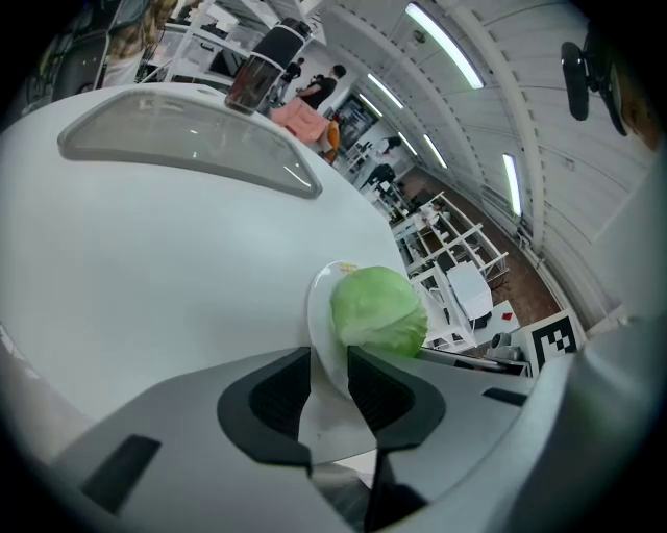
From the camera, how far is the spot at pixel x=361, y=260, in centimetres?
~24.7 centimetres
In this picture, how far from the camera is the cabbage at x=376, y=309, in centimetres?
~11.4 centimetres
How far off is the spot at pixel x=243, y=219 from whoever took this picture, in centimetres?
~12.9 centimetres
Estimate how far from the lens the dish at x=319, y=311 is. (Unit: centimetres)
~13.0 centimetres
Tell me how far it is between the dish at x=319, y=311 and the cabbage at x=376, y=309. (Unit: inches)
~1.9 inches
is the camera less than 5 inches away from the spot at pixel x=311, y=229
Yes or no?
No
